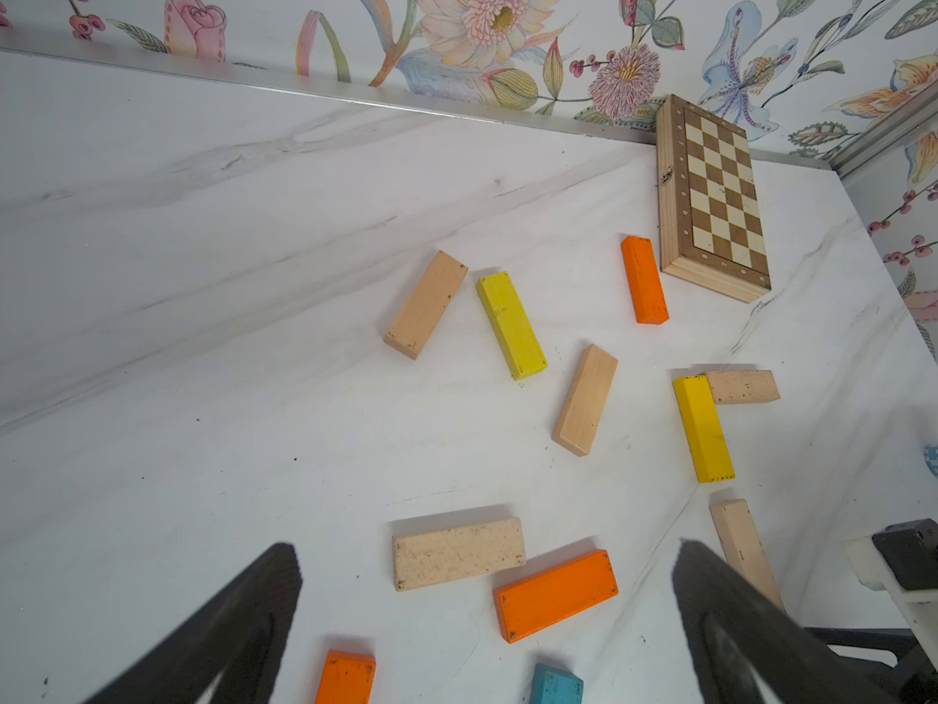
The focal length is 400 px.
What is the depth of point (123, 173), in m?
0.29
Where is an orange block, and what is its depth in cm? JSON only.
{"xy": [535, 602], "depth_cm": 26.6}
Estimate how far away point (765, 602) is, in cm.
7.4
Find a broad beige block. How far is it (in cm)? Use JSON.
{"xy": [456, 553], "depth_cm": 26.2}
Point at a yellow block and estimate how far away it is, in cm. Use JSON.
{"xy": [512, 326], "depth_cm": 33.4}
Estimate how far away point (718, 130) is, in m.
0.51
